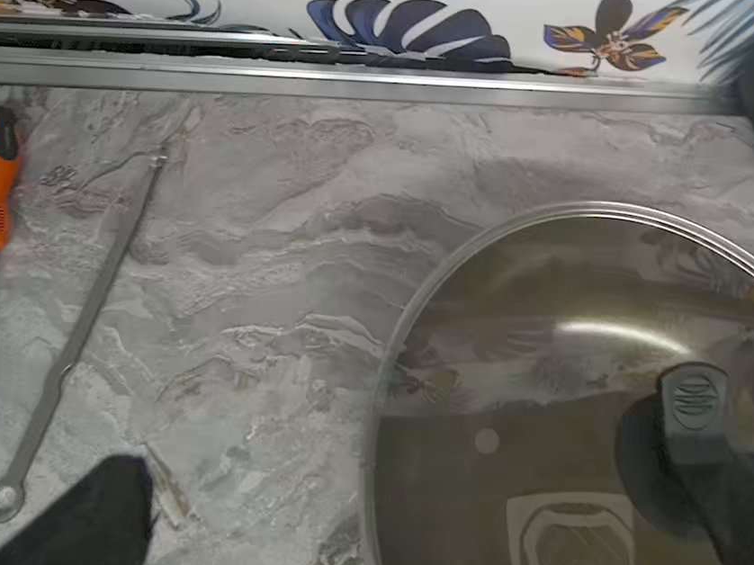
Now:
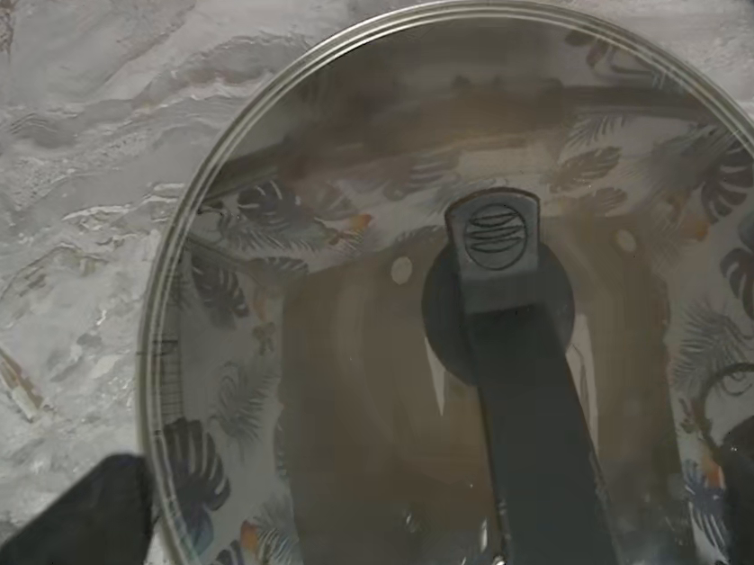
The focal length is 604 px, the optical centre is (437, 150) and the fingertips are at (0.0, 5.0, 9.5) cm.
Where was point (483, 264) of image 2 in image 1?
[683, 423]
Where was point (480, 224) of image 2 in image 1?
[685, 390]
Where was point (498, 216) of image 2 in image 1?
[698, 385]
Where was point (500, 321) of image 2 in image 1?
[707, 474]
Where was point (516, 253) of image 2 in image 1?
[708, 418]
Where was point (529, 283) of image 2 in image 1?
[717, 446]
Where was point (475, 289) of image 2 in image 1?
[679, 443]
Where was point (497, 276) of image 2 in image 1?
[694, 435]
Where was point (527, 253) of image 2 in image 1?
[716, 419]
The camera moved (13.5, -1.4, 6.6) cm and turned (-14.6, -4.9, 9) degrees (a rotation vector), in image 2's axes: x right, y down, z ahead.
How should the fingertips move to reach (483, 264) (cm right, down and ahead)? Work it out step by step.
Match in image 1: (683, 423)
Lens distortion: small
Corrected for the turn = (683, 423) rotated by (14.6, 4.9, -9) degrees = (753, 218)
Disparity in x = 753 - 483 = 270 px
Pixels from centre = 753 - 437 = 316 px
Depth = (focal length · move right - pixels from centre · move ahead) / disparity = (604 · 13.5 - 316 · 6.6) / 270 = (8154 - 2085.6) / 270 = 6068.4 / 270 = 22.5 cm
Right of the camera ≈ 1.7 cm
Down from the camera ≈ 4.0 cm
From the fingertips = (right, down, depth) - fingertips = (1.7, 4.0, 22.5) - (0.0, 5.0, 9.5) = (1.7, -1.0, 13.0) cm
Would closing now pinch that exact spot? no
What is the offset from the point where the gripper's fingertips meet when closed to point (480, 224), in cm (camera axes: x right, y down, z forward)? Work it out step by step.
Match in image 1: (685, 390)
Lens distortion: small
Corrected for the turn = (685, 390) rotated by (14.6, 4.9, -9) degrees = (754, 188)
Disparity in x = 754 - 480 = 274 px
Pixels from centre = 754 - 437 = 317 px
Depth = (focal length · move right - pixels from centre · move ahead) / disparity = (604 · 13.5 - 317 · 6.6) / 274 = (8154 - 2092.2) / 274 = 6061.8 / 274 = 22.1 cm
Right of the camera = (x - centre x) · depth / focal length = (480 - 437) · 22.1 / 604 = 1.6 cm
Down from the camera = (y - centre y) · depth / focal length = (224 - 150) · 22.1 / 604 = 2.7 cm
From the fingertips = (right, down, depth) - fingertips = (1.6, 2.7, 22.1) - (0.0, 5.0, 9.5) = (1.6, -2.3, 12.6) cm
Would closing now pinch that exact spot? no
